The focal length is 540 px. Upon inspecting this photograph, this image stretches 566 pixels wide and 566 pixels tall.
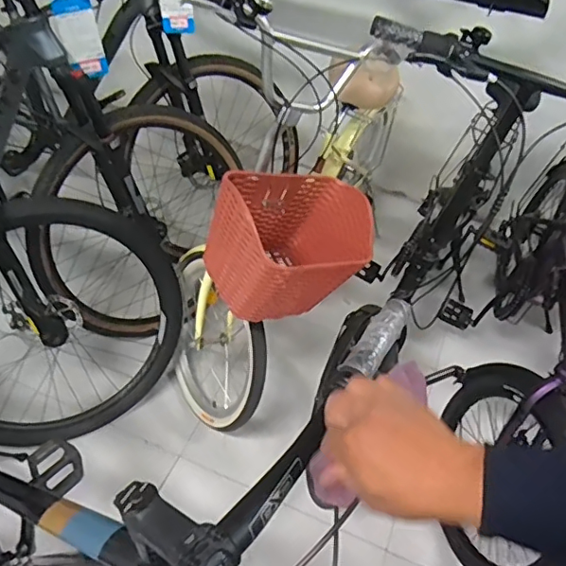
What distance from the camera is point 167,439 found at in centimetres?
152.8

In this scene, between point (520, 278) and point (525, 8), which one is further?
point (520, 278)

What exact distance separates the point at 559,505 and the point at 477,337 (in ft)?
4.797

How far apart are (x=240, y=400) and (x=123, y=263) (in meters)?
0.507

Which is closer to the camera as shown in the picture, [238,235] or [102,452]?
[238,235]

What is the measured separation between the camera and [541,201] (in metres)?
1.867

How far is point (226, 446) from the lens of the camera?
1.538m

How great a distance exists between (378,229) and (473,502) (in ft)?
6.002

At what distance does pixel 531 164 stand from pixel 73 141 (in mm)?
1429

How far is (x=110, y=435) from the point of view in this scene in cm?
144.7

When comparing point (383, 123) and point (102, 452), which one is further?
point (383, 123)

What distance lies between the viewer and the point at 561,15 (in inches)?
56.92

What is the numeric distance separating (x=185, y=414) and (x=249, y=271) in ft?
2.347

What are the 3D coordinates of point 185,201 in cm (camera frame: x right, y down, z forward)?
(-31.2, -26.1, 172.3)

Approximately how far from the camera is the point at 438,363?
174.1 cm

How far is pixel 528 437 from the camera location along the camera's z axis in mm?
1280

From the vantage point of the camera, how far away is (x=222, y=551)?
1.386 ft

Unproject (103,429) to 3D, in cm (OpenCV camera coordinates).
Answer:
(-48.7, 39.7, 146.6)

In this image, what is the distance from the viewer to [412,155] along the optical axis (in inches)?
88.90

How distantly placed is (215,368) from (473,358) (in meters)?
0.854

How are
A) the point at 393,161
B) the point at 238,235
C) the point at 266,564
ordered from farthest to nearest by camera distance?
the point at 393,161 > the point at 266,564 > the point at 238,235

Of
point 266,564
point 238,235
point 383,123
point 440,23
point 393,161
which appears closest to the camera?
point 238,235

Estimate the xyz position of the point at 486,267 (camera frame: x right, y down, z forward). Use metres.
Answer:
(0.737, -0.057, 1.962)
